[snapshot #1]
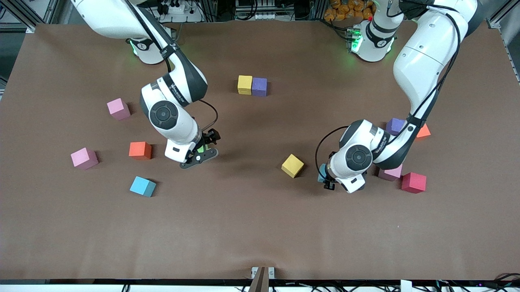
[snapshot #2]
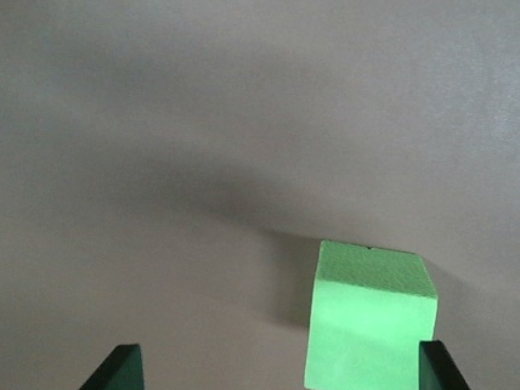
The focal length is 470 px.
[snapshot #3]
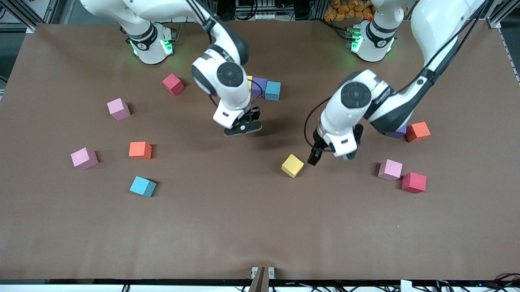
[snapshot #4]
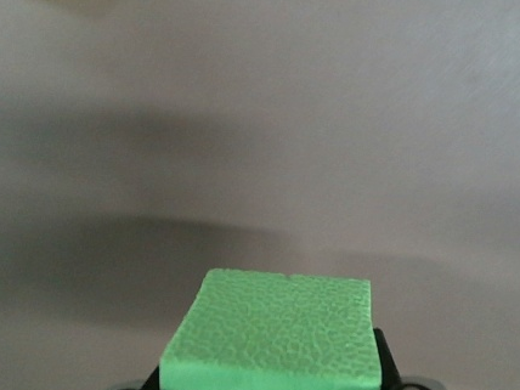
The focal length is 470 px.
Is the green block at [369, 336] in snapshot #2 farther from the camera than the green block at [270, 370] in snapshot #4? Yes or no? Yes.
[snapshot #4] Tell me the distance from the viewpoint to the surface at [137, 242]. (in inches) 11.5 inches.
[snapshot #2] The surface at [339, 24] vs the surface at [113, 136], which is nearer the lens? The surface at [339, 24].
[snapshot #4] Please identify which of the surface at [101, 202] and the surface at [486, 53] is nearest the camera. The surface at [486, 53].
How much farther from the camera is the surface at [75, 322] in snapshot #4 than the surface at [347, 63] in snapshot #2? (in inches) 2.1 inches.
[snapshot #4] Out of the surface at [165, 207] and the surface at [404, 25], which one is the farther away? The surface at [165, 207].
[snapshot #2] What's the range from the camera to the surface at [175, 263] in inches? 11.8 inches.
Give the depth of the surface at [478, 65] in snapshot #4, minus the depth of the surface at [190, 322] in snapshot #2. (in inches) -2.5 inches.
